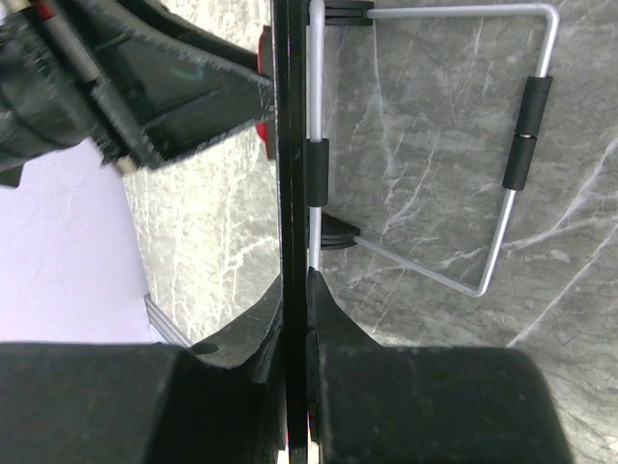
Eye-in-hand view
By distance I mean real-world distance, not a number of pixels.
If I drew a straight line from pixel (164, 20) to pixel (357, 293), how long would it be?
~23.1 cm

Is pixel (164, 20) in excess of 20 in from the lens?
nope

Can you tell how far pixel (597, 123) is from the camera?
~16.4 cm

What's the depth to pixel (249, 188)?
~38.7 cm

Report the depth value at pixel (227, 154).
~39.9 cm

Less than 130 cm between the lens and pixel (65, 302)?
yep

